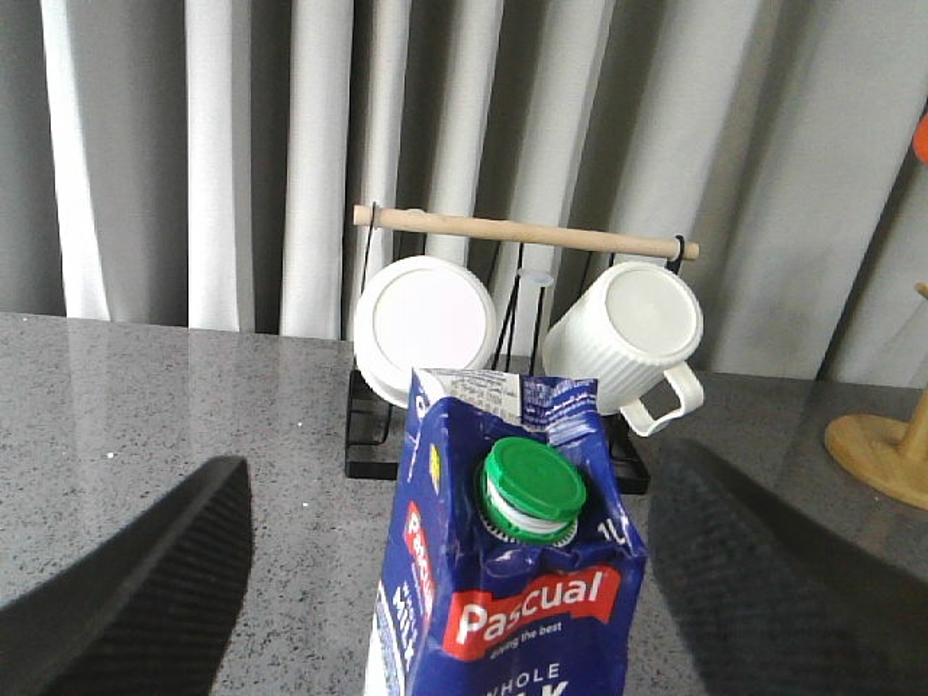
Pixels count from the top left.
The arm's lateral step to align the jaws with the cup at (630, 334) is 0.11 metres right.
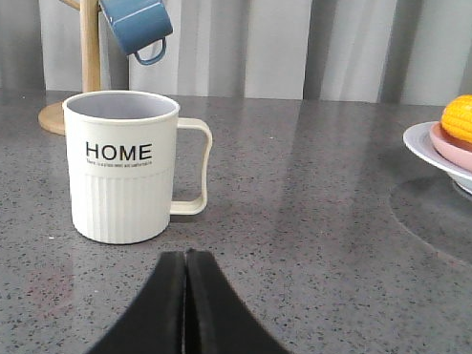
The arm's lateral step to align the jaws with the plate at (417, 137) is 0.24 metres right.
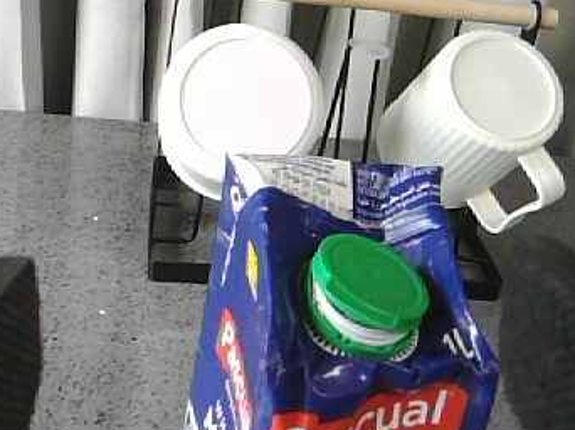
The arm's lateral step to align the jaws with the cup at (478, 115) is 0.11 metres right.
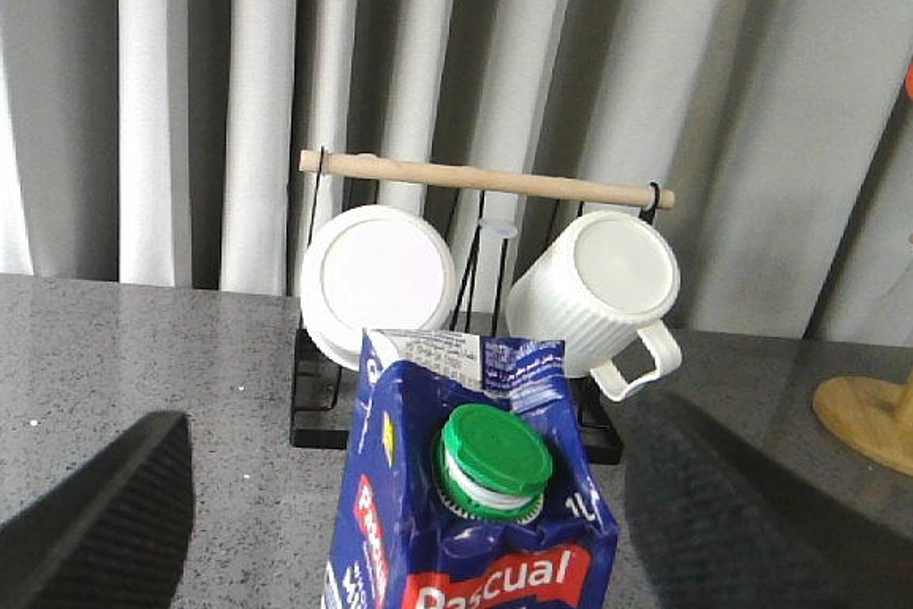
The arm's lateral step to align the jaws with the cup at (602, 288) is 0.11 metres right.
